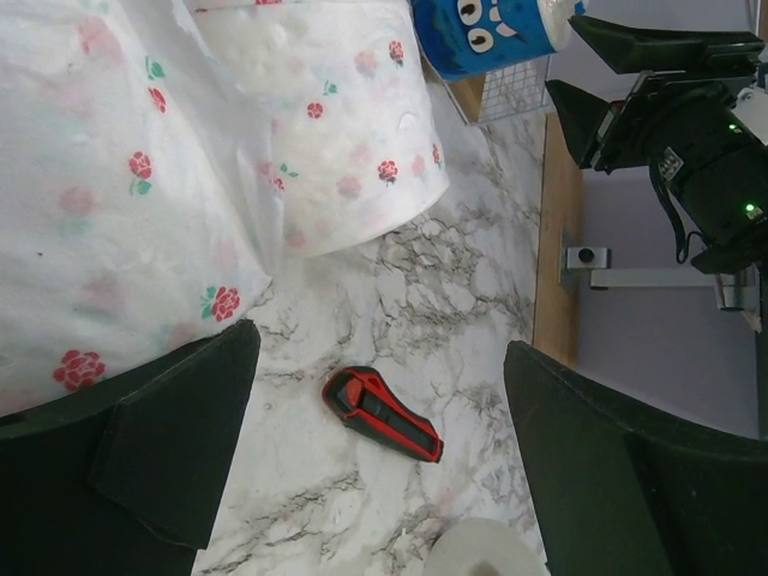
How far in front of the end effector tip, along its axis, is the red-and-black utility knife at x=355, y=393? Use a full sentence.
Along the gripper's pointing direction, the red-and-black utility knife at x=355, y=393 lies ahead of the fingertips by 65 mm.
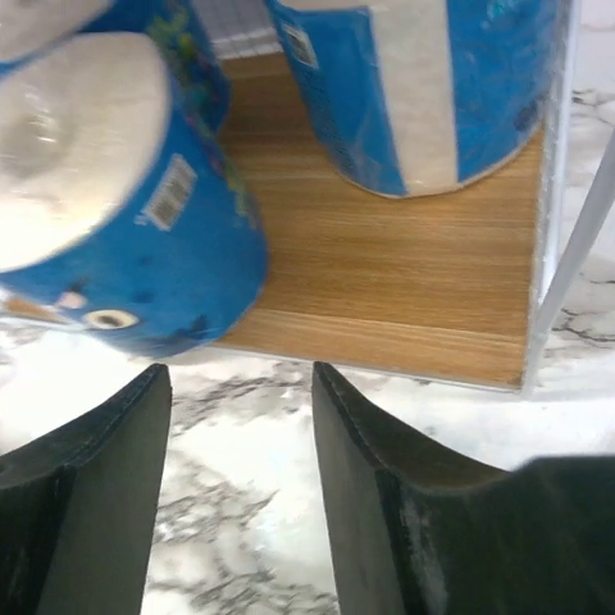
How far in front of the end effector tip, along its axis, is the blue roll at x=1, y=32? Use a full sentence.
Along the gripper's pointing direction, the blue roll at x=1, y=32 lies ahead of the fingertips by 169 mm.
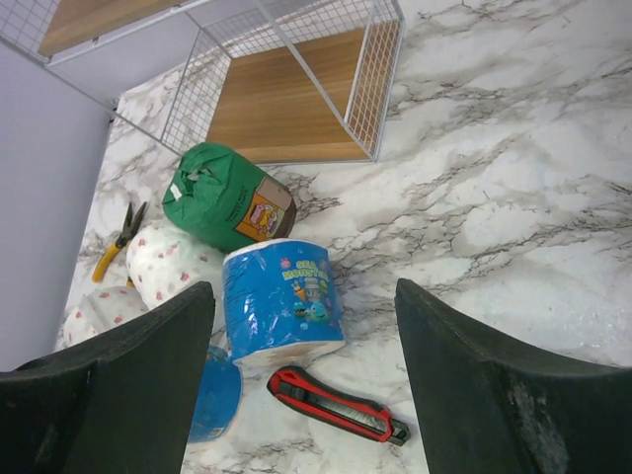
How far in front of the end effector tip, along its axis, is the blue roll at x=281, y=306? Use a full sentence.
Along the gripper's pointing direction, the blue roll at x=281, y=306 lies ahead of the fingertips by 94 mm.
